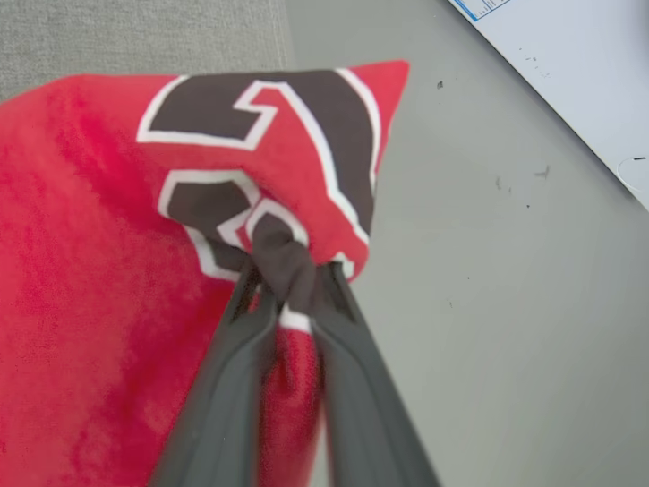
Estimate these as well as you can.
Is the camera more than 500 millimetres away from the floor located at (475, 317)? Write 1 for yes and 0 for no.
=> 1
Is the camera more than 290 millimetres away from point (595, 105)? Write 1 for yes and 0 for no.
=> 1
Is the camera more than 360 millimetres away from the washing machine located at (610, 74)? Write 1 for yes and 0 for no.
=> 1
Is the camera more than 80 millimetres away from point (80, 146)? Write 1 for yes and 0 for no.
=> 1
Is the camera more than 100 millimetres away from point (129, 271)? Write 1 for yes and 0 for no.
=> 1
